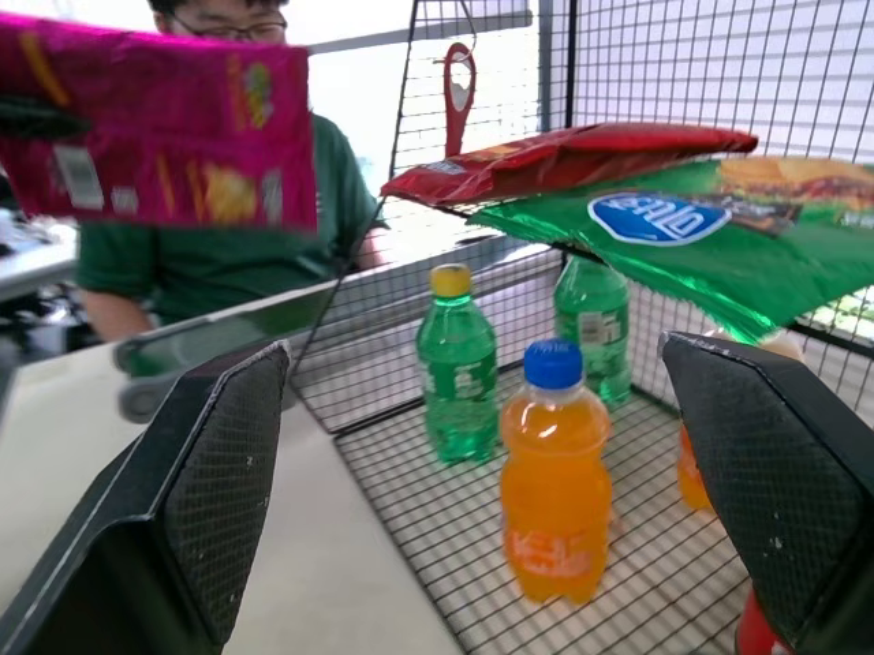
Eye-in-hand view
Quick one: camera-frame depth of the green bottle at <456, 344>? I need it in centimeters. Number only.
37.9
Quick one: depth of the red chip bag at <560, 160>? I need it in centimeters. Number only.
26.5
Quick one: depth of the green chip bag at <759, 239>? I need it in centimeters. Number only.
18.3
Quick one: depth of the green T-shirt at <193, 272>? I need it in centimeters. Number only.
87.6
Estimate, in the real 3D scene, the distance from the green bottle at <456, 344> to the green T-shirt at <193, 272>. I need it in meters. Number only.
0.649
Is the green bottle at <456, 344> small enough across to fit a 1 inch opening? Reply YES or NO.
NO
